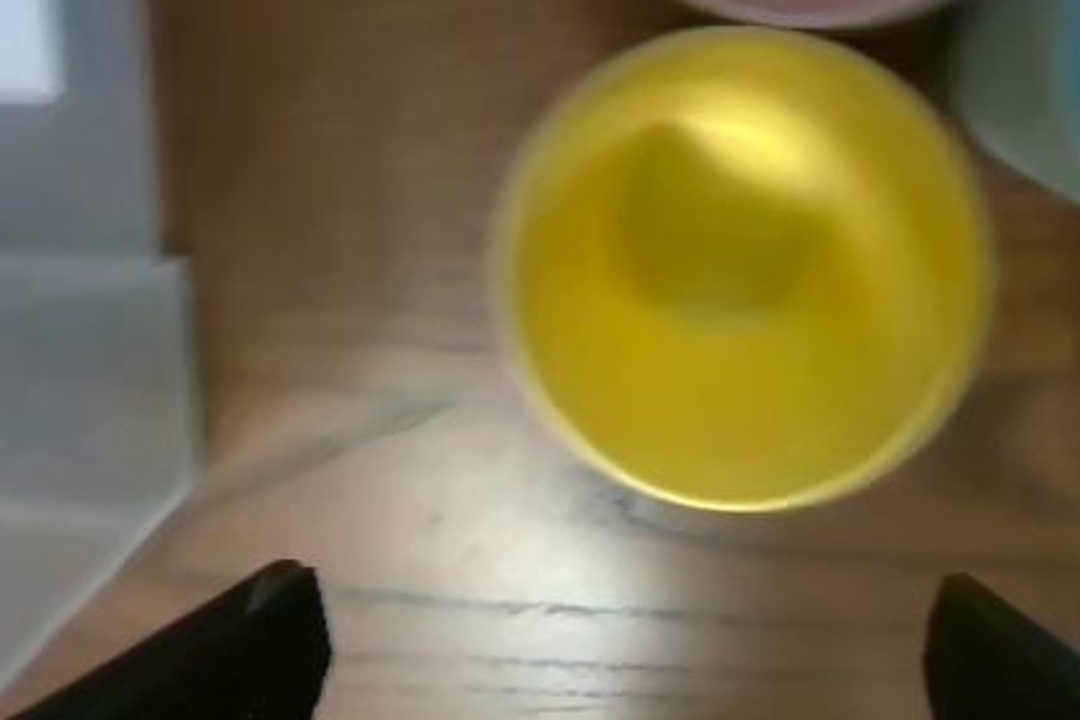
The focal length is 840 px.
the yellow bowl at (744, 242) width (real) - 7.6 centimetres
